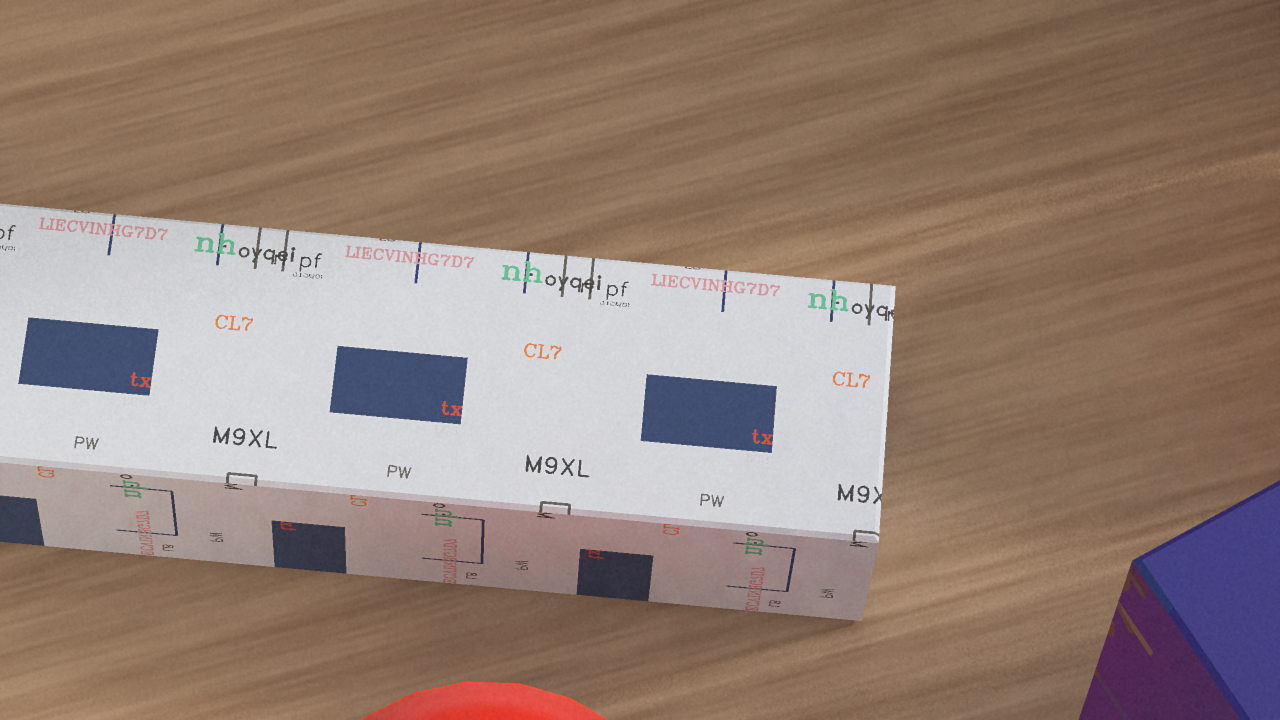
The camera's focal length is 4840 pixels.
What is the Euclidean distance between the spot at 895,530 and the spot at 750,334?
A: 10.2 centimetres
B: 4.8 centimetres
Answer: B
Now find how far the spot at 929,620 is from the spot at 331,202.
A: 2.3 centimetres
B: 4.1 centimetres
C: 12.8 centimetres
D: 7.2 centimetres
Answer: C
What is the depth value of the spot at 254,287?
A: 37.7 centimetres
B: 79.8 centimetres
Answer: B
